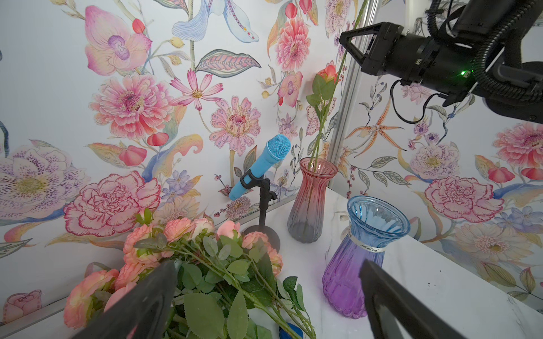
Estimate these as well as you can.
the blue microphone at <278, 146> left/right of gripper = right
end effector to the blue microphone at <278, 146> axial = 296mm
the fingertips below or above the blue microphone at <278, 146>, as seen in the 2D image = below
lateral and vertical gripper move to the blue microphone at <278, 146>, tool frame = 18mm right, then 53mm down
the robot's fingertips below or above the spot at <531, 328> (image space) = above
